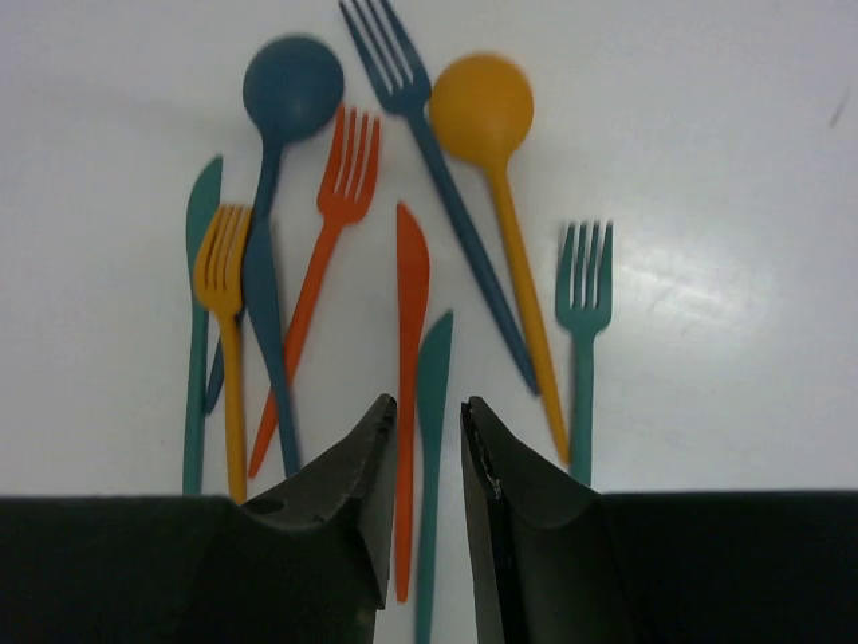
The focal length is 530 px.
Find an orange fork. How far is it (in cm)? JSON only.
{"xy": [343, 175], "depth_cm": 22.2}
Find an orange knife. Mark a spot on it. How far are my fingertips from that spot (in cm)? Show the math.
Where the fingertips would meet: at (428, 408), depth ≈ 14.9 cm
Orange knife: at (412, 282), depth ≈ 22.7 cm
Ahead = object depth - fingertip depth = 22.7 - 14.9 = 7.8 cm
Right of the fingertips ≈ -0.8 cm
Down from the fingertips ≈ -4.2 cm
Straight-line distance = sqrt(ahead^2 + right^2 + down^2) = sqrt(7.8^2 + (-0.8)^2 + (-4.2)^2) = 8.9 cm
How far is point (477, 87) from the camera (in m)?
0.20
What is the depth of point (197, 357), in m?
0.24
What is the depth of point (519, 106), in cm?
20.2
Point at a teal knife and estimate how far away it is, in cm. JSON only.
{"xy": [431, 376], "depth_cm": 23.3}
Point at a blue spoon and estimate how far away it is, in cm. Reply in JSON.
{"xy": [290, 86], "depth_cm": 21.4}
